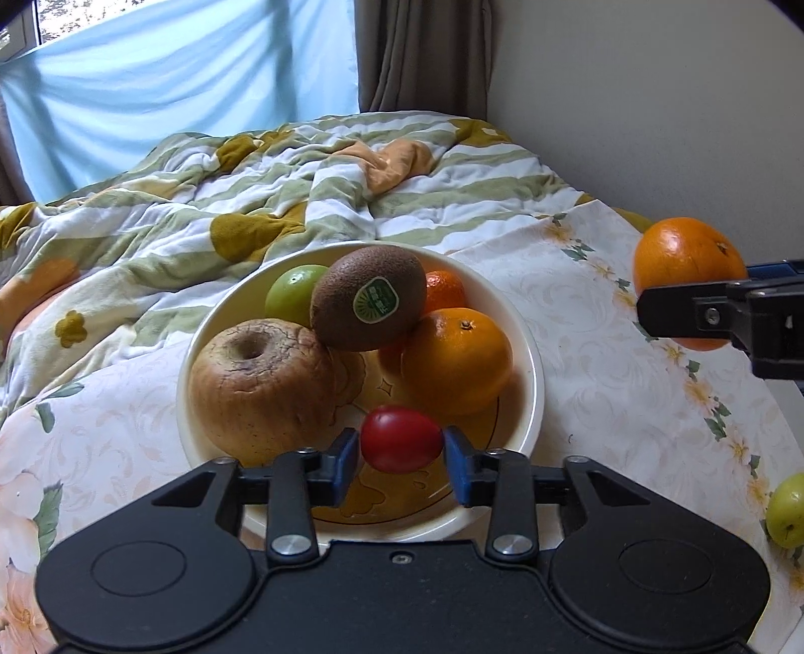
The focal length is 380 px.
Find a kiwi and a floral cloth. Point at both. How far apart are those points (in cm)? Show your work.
Kiwi: at (369, 296), depth ≈ 15.5 cm
Floral cloth: at (603, 352), depth ≈ 23.7 cm
Difference across the image ≈ 15.7 cm
Depth difference = 23.7 − 15.5 = 8.2 cm
Straight-line distance = √(difference across the image² + depth difference²) = √(15.7² + 8.2²) = 17.7 cm
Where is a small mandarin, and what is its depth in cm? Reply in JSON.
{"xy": [444, 292], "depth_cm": 21.4}
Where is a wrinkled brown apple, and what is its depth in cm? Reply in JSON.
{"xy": [261, 382], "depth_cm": 14.0}
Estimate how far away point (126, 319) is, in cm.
47.9
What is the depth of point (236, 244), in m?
0.540
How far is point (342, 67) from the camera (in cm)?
105.1
